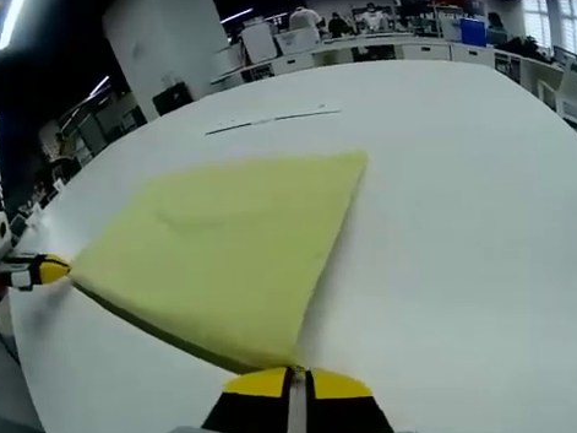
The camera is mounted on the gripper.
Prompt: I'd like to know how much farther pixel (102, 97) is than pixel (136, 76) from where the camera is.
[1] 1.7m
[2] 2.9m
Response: 1

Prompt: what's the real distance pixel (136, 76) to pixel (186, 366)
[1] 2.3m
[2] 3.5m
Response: 2

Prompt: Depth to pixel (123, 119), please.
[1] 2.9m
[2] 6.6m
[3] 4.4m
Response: 3

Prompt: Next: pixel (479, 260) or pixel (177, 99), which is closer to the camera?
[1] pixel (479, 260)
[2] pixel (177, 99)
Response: 1

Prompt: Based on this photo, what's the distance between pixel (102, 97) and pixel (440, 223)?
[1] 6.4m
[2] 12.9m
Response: 1

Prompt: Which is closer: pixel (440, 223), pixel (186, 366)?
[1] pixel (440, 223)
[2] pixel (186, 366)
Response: 2

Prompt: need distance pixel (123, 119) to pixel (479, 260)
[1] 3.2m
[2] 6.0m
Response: 2

